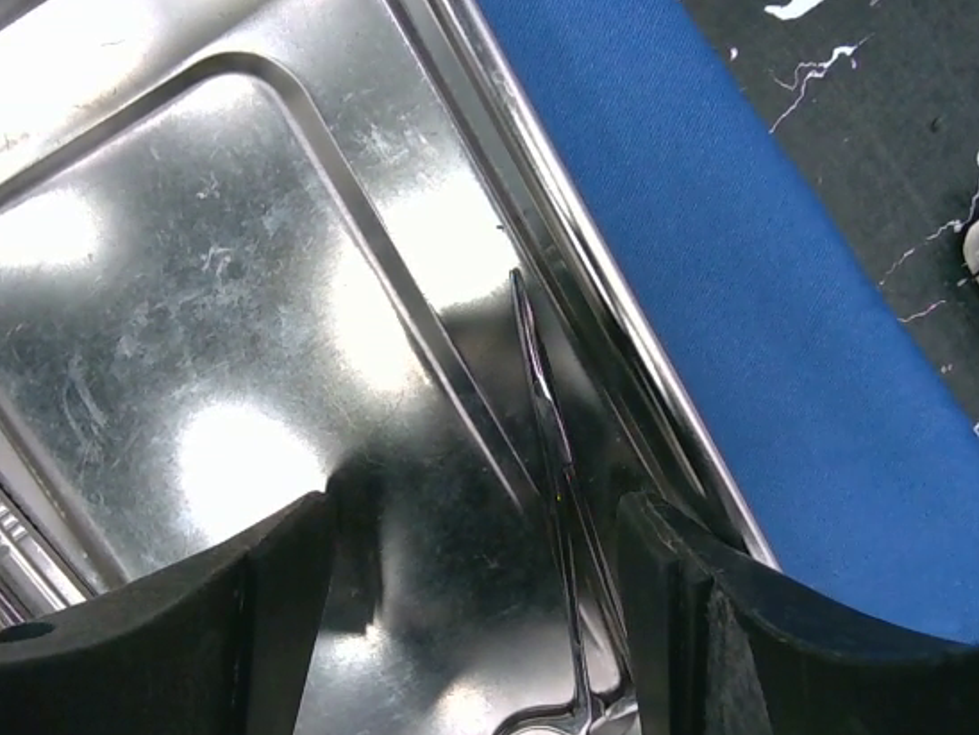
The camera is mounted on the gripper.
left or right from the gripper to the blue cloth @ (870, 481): right
